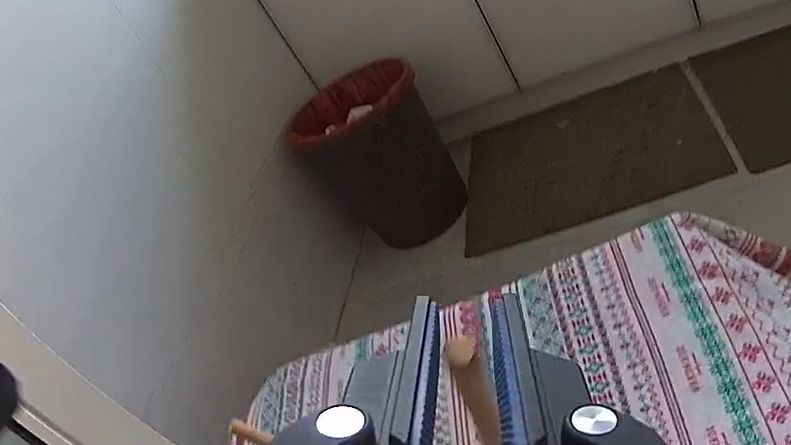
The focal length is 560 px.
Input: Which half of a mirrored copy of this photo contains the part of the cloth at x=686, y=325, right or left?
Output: Left.
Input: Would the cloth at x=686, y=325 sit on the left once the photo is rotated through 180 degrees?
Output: Yes.
